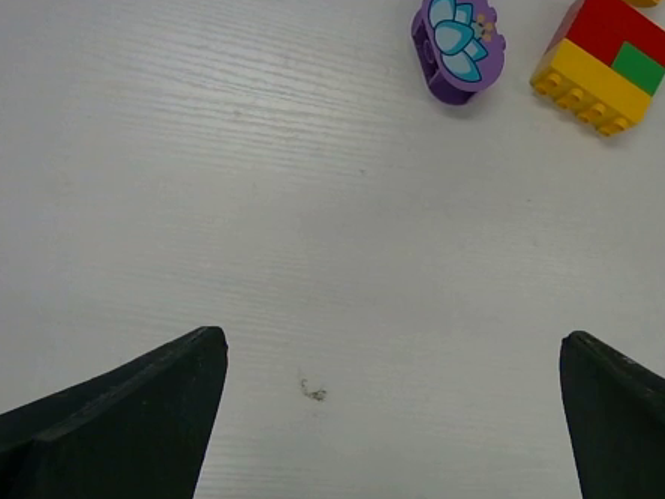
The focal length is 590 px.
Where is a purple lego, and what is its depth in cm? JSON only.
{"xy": [461, 47], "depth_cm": 31.4}
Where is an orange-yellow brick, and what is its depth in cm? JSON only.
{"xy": [577, 81], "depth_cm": 32.9}
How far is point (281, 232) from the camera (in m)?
0.329
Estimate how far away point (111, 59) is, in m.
0.312
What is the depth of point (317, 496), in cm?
33.4
